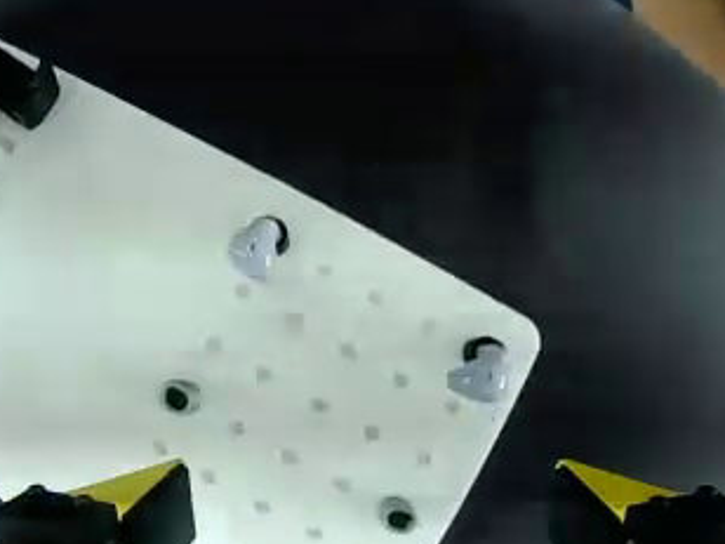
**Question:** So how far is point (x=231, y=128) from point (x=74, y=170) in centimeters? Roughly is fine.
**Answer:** approx 7 centimeters

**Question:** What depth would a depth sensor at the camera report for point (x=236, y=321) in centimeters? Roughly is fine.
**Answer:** That's 16 centimeters.

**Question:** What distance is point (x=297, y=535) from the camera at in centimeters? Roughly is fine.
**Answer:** Around 15 centimeters.

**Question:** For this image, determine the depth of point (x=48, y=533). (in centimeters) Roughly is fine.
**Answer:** Its depth is about 6 centimeters.

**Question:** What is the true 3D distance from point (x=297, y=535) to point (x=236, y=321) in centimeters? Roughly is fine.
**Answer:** ~8 centimeters

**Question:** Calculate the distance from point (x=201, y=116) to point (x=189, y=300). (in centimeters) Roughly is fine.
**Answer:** Around 7 centimeters.

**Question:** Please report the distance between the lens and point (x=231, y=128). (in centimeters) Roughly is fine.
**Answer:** It's roughly 18 centimeters from the lens.

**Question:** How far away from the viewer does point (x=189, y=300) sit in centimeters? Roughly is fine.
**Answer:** Somewhere near 16 centimeters.

